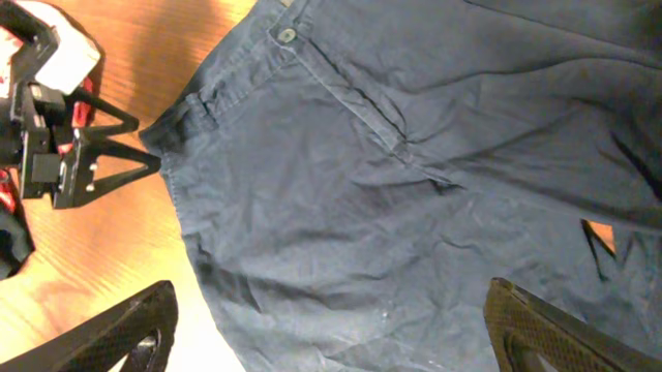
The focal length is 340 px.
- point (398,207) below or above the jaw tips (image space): Above.
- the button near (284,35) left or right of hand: Left.
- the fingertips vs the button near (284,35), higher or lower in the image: Lower.
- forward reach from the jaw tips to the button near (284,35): 299 mm.
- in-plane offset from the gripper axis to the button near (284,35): 46 mm to the left / 68 mm up.
